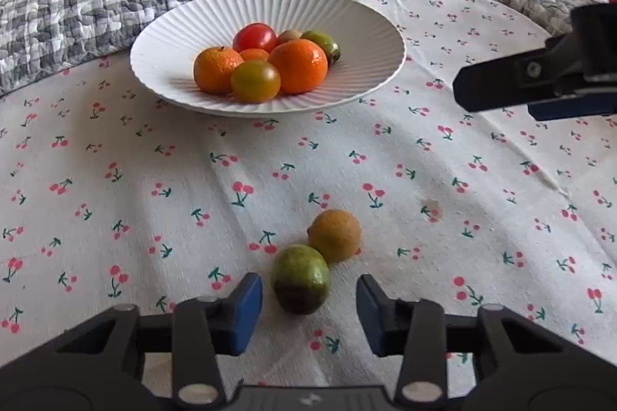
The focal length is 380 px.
the on-screen vertical direction for getting the red tomato near (256, 35) to the green fruit near (302, 279) is down
the way the wide white ribbed ceramic bowl near (165, 49) has to move sideways to be horizontally centred in the shot: right.
Carrying the green fruit near (302, 279) to the wide white ribbed ceramic bowl near (165, 49) means a horizontal move to the left in the frame.
Distance to the camera of the green fruit near (302, 279), compared with the wide white ribbed ceramic bowl near (165, 49): closer.
Pushing the red tomato near (256, 35) to the green fruit near (302, 279) moves it, in depth from the camera, closer
Looking at the image, the green fruit near (302, 279) is positioned relative to the wide white ribbed ceramic bowl near (165, 49) in this vertical direction: down.
